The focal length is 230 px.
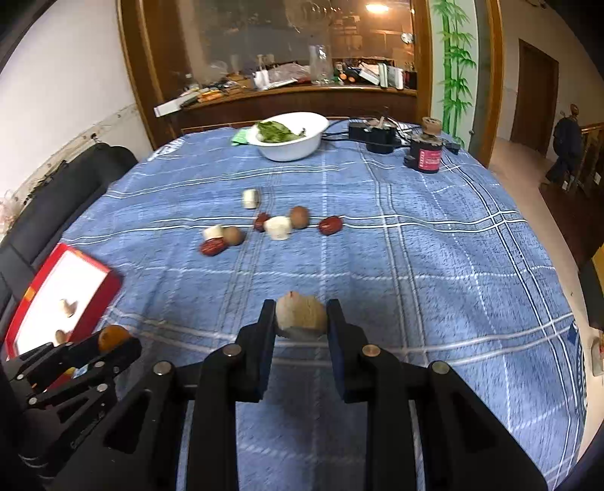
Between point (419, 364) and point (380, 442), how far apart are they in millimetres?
130

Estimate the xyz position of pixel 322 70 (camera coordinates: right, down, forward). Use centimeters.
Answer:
(7.8, -59.3, 60.1)

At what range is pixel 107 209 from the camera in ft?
1.27

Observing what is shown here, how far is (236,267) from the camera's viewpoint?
23.0 cm

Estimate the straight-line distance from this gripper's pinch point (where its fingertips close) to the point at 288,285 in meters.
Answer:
0.08

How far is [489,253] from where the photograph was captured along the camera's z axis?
0.20m

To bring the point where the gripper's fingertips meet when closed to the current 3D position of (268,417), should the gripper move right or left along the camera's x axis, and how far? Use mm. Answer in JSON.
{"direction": "left", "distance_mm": 22}

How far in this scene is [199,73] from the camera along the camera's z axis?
900 mm

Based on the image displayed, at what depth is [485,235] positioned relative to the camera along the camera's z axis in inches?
8.36

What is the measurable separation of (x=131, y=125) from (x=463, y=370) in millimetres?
1845

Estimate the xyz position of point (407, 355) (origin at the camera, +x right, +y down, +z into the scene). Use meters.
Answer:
(0.080, 0.079, 0.147)

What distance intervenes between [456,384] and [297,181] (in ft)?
1.05

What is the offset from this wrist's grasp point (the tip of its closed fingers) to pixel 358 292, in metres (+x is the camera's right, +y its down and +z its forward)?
(0.049, 0.000, 0.062)

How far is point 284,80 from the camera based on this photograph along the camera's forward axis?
0.75m

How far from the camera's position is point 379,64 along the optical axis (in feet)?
1.62

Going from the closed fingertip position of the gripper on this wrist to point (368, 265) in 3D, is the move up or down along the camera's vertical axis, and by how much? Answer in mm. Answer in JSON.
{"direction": "up", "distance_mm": 21}

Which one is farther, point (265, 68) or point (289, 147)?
point (265, 68)

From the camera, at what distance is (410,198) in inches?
10.63

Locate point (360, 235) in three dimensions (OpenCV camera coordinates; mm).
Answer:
(65, -14, 241)

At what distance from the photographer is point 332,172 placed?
1.130 ft

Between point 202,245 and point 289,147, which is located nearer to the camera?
point 202,245

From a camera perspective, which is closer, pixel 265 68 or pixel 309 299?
pixel 309 299

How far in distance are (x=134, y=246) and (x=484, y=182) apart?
525mm

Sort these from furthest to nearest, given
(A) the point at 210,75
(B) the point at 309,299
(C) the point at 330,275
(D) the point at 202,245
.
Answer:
1. (A) the point at 210,75
2. (D) the point at 202,245
3. (C) the point at 330,275
4. (B) the point at 309,299

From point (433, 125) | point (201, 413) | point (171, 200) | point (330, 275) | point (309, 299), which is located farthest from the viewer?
point (171, 200)

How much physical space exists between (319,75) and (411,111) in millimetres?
326

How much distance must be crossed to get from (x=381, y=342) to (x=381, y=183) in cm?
21.0
